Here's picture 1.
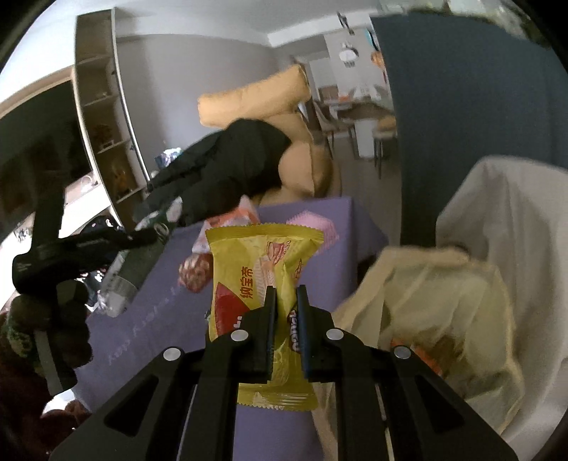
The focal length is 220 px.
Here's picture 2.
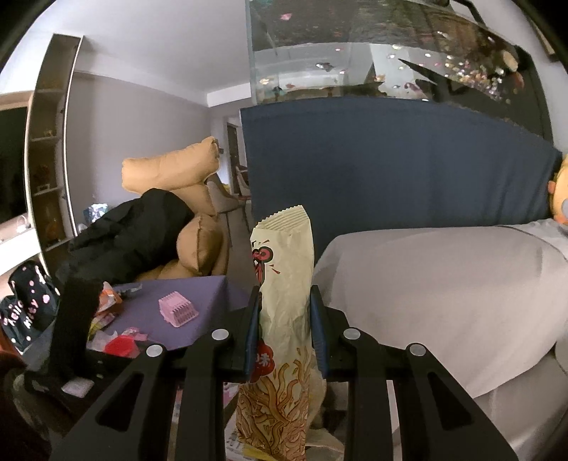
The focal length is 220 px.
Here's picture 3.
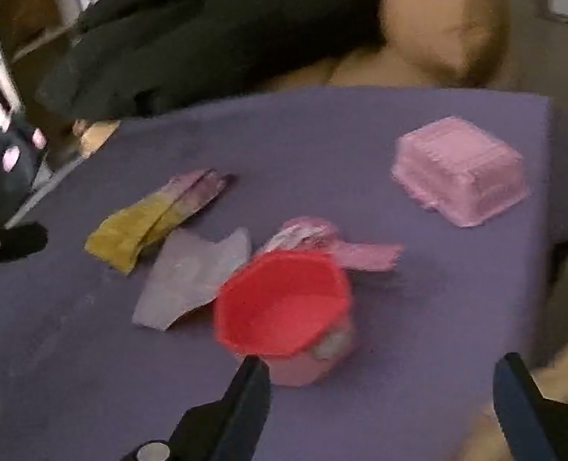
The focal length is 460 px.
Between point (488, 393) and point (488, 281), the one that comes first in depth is point (488, 393).
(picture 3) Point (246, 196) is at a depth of 37 centimetres.
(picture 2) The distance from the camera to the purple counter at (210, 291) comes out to 48 centimetres.
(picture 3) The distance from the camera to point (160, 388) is 24 centimetres.
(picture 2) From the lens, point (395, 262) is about 24 centimetres away.
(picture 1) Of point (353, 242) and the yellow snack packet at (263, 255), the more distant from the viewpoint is point (353, 242).
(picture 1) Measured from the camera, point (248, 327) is 8 centimetres away.
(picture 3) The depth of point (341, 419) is 19 centimetres.
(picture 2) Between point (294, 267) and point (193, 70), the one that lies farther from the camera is point (193, 70).
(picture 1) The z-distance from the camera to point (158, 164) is 197 centimetres.
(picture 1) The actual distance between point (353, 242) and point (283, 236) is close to 27 centimetres.
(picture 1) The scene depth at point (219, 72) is 242 centimetres.
